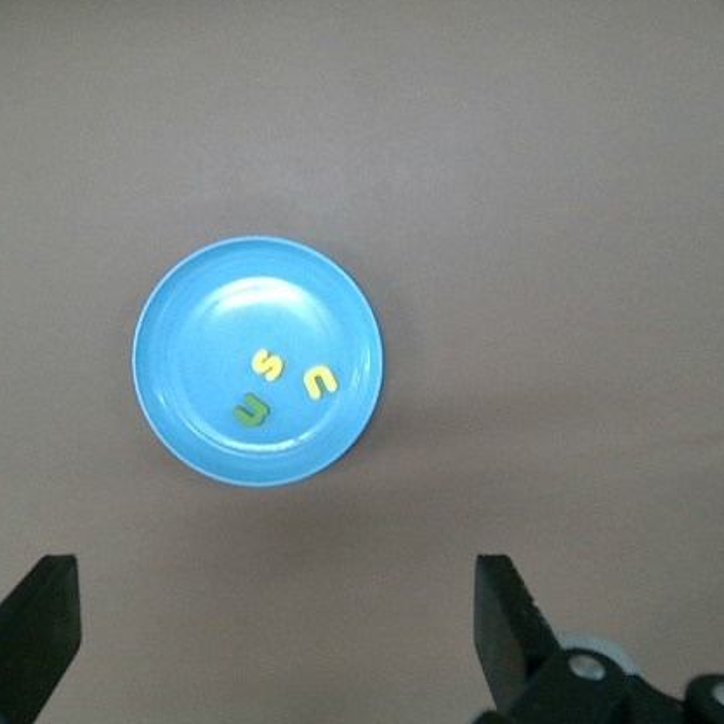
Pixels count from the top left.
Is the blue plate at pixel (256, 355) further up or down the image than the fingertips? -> Up
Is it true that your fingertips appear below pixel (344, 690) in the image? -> No
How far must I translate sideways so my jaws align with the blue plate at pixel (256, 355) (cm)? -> 4.4 centimeters left
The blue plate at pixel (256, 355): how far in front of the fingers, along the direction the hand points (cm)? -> About 38.6 centimeters
